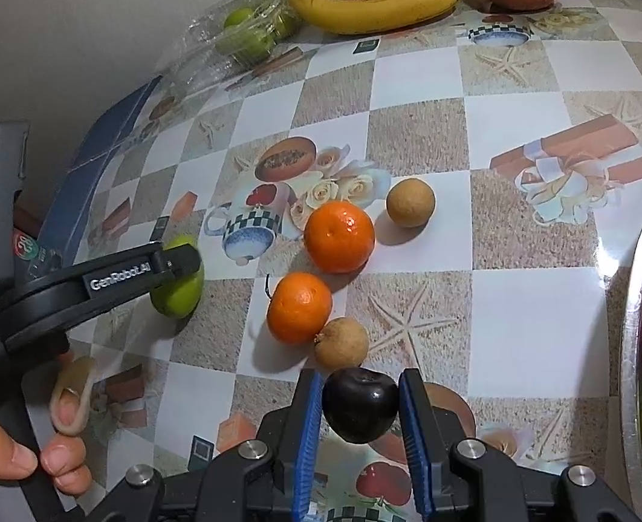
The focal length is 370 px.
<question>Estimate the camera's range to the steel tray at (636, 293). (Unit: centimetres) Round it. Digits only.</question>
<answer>10</answer>
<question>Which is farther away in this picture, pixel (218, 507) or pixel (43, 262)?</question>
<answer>pixel (43, 262)</answer>
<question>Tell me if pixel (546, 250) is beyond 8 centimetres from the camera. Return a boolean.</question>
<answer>True</answer>
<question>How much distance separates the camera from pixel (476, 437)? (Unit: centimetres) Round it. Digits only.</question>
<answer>14</answer>
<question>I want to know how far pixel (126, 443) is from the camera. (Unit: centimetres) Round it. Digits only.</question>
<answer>23</answer>
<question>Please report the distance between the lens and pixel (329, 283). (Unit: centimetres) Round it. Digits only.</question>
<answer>21</answer>
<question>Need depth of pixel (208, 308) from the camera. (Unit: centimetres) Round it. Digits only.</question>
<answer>24</answer>
